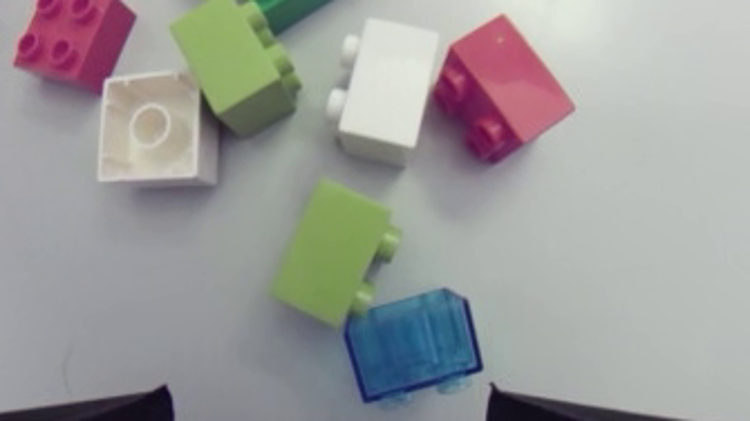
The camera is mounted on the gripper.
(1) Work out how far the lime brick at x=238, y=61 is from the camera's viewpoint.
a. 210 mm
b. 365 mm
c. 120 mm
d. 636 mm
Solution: c
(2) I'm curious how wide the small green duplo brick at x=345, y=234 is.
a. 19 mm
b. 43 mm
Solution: a
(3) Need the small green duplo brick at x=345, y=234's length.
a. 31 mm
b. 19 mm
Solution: a
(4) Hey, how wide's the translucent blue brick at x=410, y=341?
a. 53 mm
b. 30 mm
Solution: b
